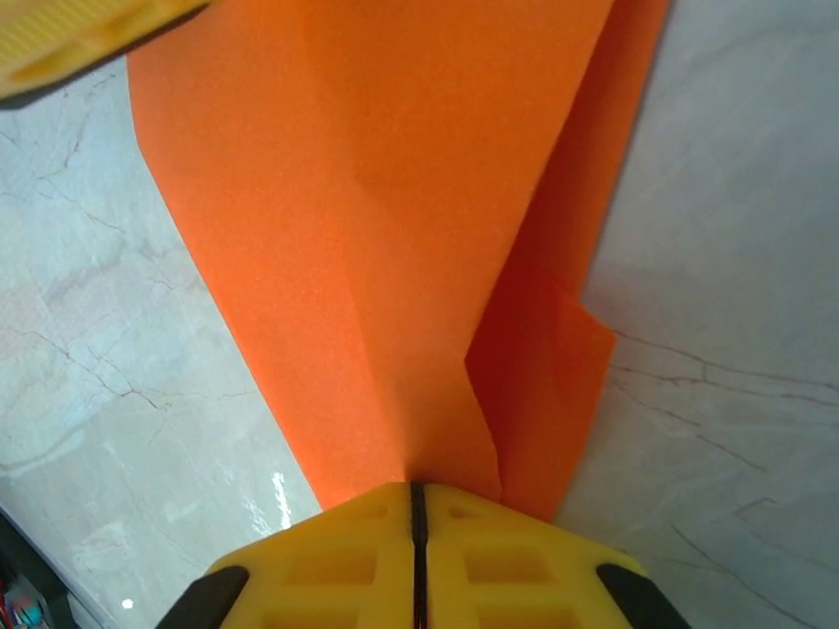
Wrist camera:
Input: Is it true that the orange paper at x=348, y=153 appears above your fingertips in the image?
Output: Yes
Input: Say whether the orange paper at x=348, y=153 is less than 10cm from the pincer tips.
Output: Yes
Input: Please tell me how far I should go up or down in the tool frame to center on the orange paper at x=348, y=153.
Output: Up 6.0cm
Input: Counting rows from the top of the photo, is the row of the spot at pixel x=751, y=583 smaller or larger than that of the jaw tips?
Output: Larger
